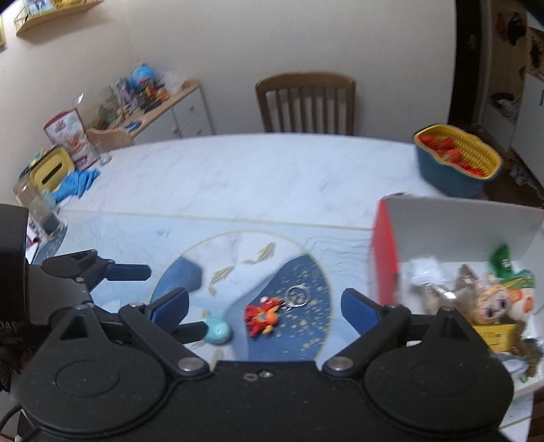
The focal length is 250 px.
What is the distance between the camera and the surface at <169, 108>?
942 millimeters

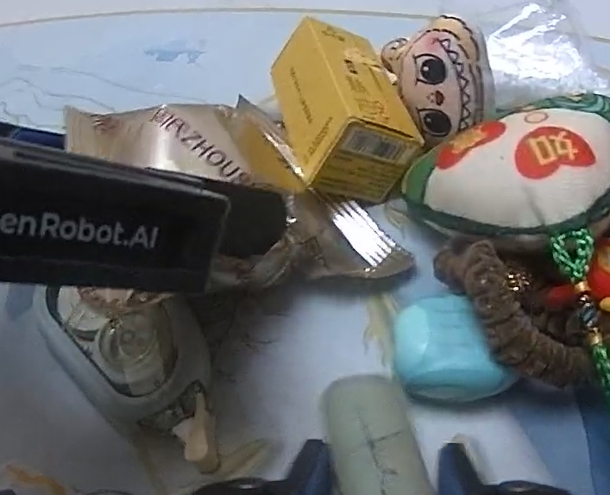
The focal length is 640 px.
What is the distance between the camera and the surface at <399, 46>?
232 millimeters

